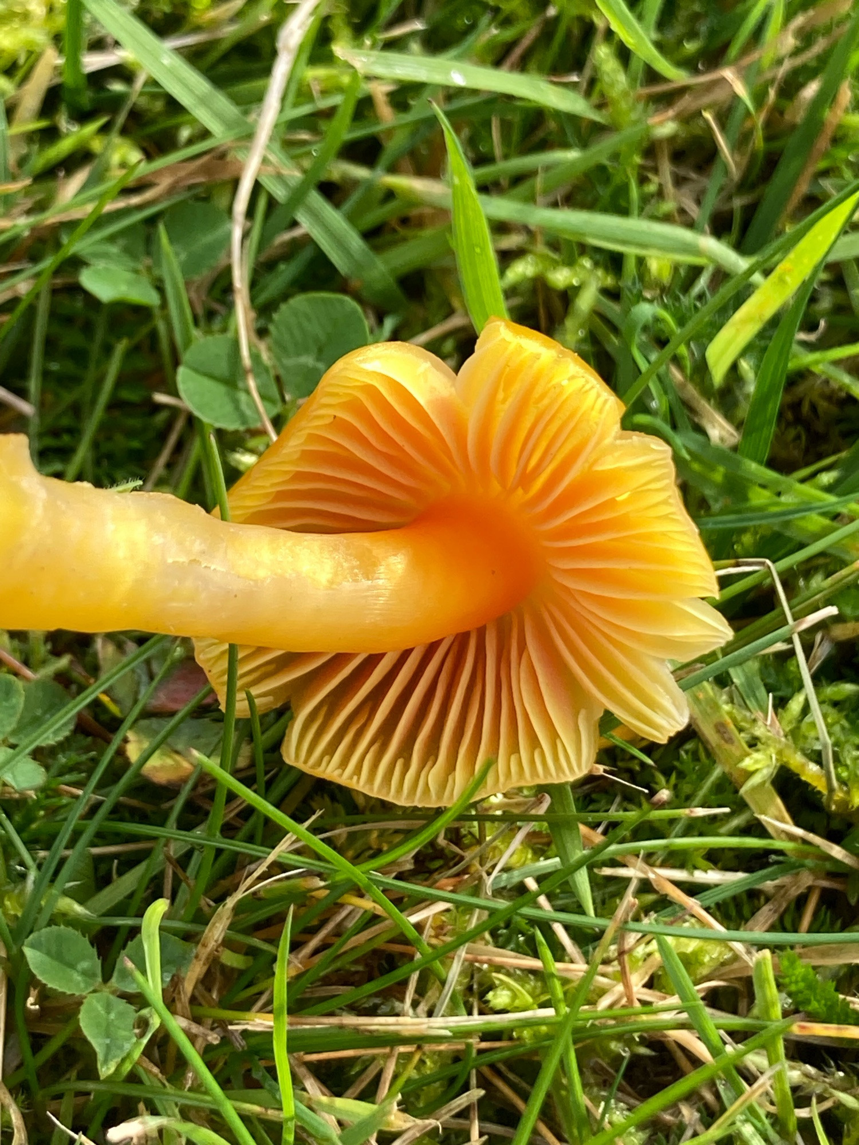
The depth of the mushroom cap is 11.6 cm.
The depth of the wet grass blade at (469,78) is 12.6 cm.
The depth of the green grass blade at (590,226) is 12.5 cm.
The width of the green grass blade at (590,226) is 0.3 cm.
Side to side, the width of the mushroom cap is about 4.4 cm.
